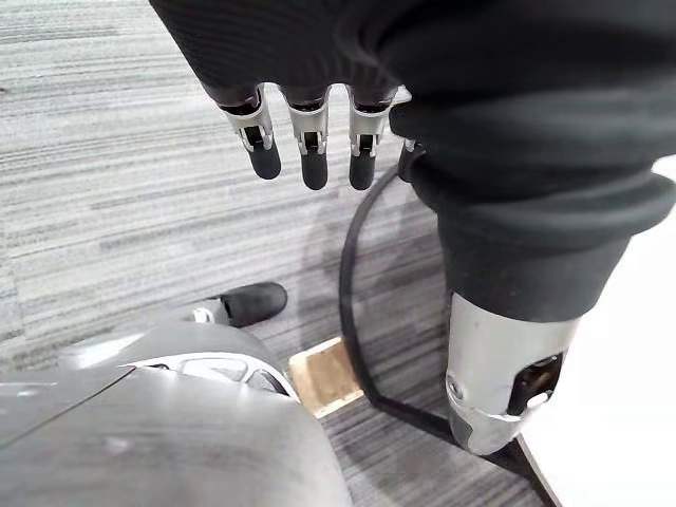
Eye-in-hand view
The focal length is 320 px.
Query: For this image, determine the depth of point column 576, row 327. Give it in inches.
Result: About 3 inches from the camera.
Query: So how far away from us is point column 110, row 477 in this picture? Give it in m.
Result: It's about 0.10 metres away.
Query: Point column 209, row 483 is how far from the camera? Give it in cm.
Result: Approximately 11 centimetres.
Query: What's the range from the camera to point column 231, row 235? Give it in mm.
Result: Close to 560 millimetres.
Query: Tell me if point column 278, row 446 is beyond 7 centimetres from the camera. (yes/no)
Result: Yes.
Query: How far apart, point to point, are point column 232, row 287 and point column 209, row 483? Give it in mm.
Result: Around 459 millimetres, point to point.
